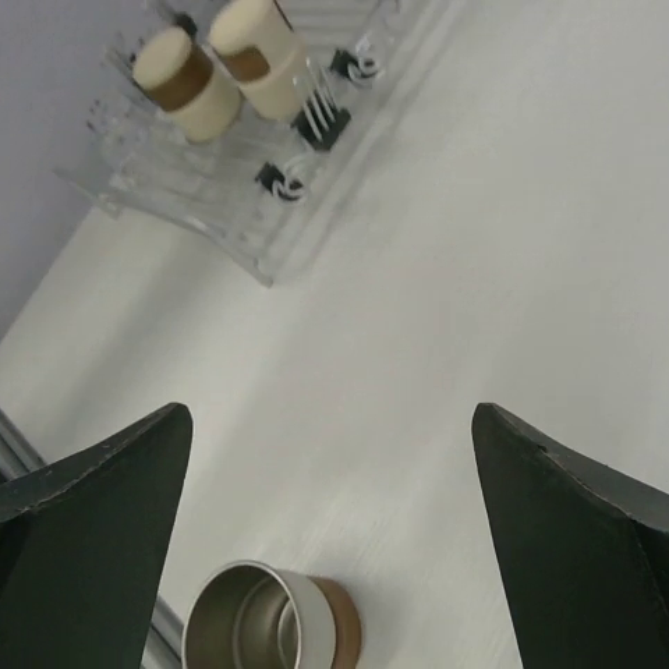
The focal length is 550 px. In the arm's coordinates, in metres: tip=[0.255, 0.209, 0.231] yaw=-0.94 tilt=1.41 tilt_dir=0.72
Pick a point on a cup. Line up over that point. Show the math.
Cup: pixel (258, 616)
Going straight down, the gripper lands at: (508, 538)
Offset right in the picture ≈ -0.153 m
Offset up in the picture ≈ -0.040 m
Picture right, in the arm's axes = (cos(yaw), sin(yaw)) = (cos(-0.94), sin(-0.94)) = (0.590, -0.808)
Picture up, in the arm's axes = (-sin(yaw), cos(yaw)) = (0.808, 0.590)
Move = offset right × picture right + offset up × picture up = -0.153 × (0.590, -0.808) + (-0.040) × (0.808, 0.590) = (-0.123, 0.100) m
Goal = tip + move = (0.255, 0.209) + (-0.123, 0.100) = (0.132, 0.309) m
Distance to move = √((-0.123)² + 0.100²) = 0.159 m
Lined up already (within 0.02 m)? 0.159 ≥ 0.02, so no
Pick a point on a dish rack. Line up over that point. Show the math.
Dish rack: pixel (283, 184)
Going straight down, the gripper lands at: (508, 538)
Offset right in the picture ≈ -0.126 m
Offset up in the picture ≈ 0.274 m
Picture right, in the arm's axes = (cos(yaw), sin(yaw)) = (cos(-0.94), sin(-0.94)) = (0.590, -0.808)
Picture up, in the arm's axes = (-sin(yaw), cos(yaw)) = (0.808, 0.590)
Move = offset right × picture right + offset up × picture up = -0.126 × (0.590, -0.808) + 0.274 × (0.808, 0.590) = (0.147, 0.263) m
Goal = tip + move = (0.255, 0.209) + (0.147, 0.263) = (0.402, 0.472) m
Distance to move = √(0.147² + 0.263²) = 0.301 m
Lined up already (within 0.02 m)? 0.301 ≥ 0.02, so no
